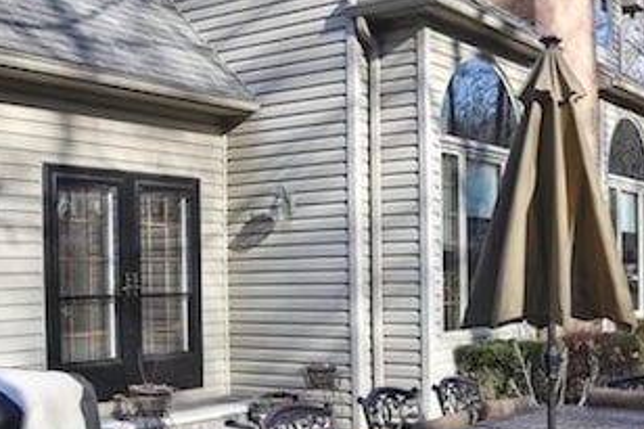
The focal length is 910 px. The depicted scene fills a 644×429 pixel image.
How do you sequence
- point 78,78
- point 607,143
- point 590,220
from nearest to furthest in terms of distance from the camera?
point 590,220
point 78,78
point 607,143

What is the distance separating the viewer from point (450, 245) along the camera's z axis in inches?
360

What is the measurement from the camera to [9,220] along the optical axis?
792 centimetres

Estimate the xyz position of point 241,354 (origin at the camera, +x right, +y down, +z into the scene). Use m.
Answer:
(-0.82, 1.46, 9.55)

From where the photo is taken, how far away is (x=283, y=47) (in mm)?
9390

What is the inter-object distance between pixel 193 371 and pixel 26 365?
1.80 m

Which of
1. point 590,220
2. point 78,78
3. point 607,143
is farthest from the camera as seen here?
point 607,143

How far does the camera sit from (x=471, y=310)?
4312mm

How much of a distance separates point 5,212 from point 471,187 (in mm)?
4390

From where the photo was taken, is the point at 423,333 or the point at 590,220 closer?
the point at 590,220

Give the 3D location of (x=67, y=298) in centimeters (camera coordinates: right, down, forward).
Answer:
(-219, 75, 832)

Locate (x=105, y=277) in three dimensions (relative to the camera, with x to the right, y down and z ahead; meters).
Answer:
(-1.93, 0.59, 8.62)

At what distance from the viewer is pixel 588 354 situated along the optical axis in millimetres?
8691

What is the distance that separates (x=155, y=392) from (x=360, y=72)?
3.52m

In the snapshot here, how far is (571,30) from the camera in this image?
11.5 metres

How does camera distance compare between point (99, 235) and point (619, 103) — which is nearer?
point (99, 235)

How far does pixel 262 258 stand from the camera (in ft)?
30.8

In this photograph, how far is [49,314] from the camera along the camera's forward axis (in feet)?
26.6

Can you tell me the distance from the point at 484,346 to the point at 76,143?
13.7 feet

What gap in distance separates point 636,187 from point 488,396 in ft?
19.7

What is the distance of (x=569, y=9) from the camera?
1144 centimetres

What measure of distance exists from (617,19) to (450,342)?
779 cm

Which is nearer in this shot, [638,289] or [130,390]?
[130,390]
